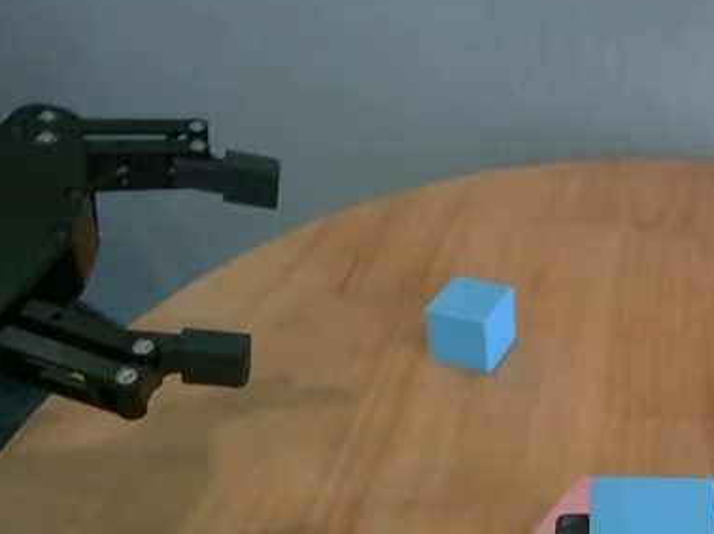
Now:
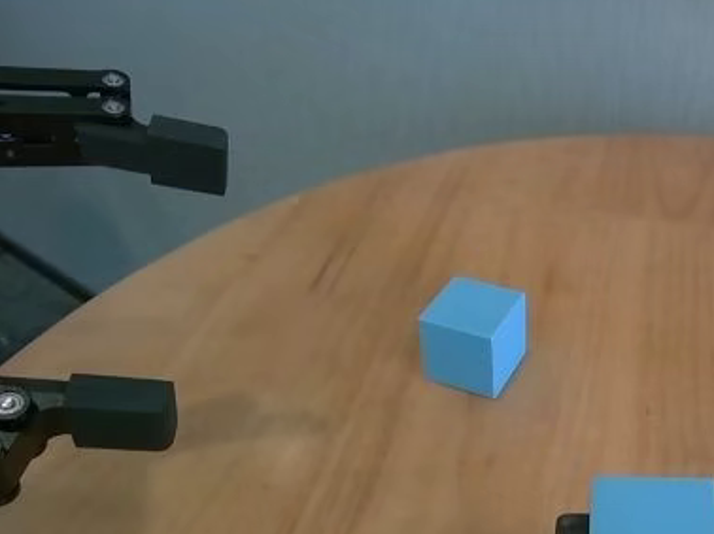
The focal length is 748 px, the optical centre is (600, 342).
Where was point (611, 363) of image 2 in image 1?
[585, 345]
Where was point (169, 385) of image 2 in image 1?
[248, 337]
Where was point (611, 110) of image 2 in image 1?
[596, 139]
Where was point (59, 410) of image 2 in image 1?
[174, 353]
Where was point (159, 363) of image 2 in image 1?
hidden
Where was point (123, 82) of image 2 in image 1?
[203, 127]
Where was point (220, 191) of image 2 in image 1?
[273, 206]
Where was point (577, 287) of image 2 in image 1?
[559, 287]
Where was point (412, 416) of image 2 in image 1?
[422, 388]
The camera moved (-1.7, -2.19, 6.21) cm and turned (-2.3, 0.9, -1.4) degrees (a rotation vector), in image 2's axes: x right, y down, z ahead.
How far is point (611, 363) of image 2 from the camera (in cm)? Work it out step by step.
In image 1: (585, 345)
Lens distortion: small
With the camera's turn undone = (585, 345) rotated by (2.3, -0.9, 1.4) degrees = (574, 314)
Shift in y = 314 - 363 = -49 px
Pixels from centre = 314 - 342 = -28 px
Depth = (focal length · move down - pixels from centre · move ahead) / shift = (748 · (-2.19) - (-28) · 6.21) / (-49) = (-1638.12 - (-173.88)) / (-49) = -1464.24 / (-49) = 29.9 cm
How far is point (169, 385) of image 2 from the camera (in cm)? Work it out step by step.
In image 1: (248, 337)
Lens distortion: small
With the camera's turn undone = (248, 337) rotated by (2.3, -0.9, 1.4) degrees = (234, 298)
Shift in y = 298 - 385 = -87 px
Pixels from centre = 298 - 342 = -44 px
Depth = (focal length · move down - pixels from centre · move ahead) / shift = (748 · (-2.19) - (-44) · 6.21) / (-87) = (-1638.12 - (-273.24)) / (-87) = -1364.88 / (-87) = 15.7 cm
